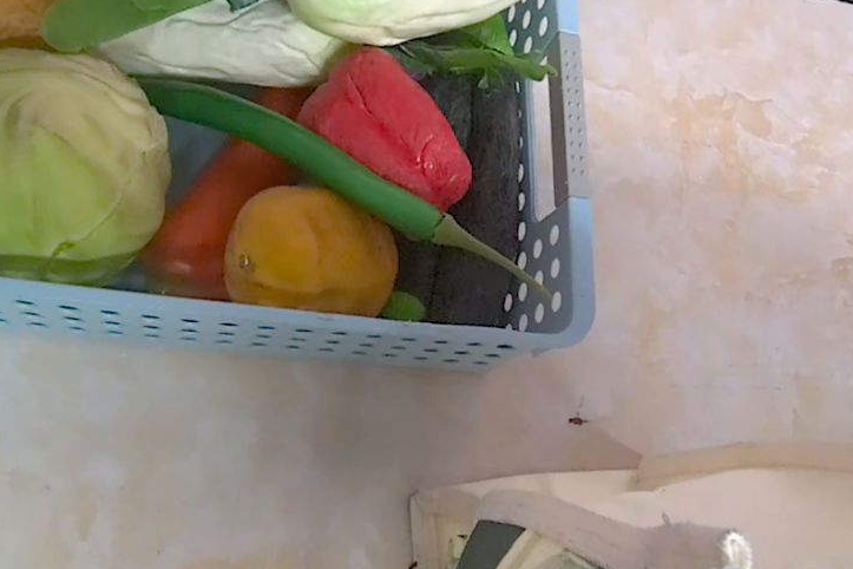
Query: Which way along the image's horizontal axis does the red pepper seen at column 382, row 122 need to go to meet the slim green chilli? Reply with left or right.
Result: left
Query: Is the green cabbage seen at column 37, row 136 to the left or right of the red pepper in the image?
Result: left
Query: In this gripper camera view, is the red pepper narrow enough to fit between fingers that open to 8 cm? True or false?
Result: true
